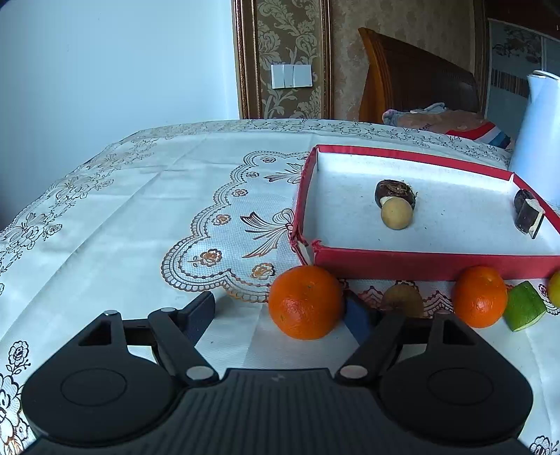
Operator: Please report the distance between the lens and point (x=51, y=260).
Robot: 8 inches
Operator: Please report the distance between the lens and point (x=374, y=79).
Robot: 38 inches
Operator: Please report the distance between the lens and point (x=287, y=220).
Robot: 9 inches
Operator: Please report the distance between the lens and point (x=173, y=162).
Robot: 15 inches
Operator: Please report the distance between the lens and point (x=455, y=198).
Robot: 10 inches
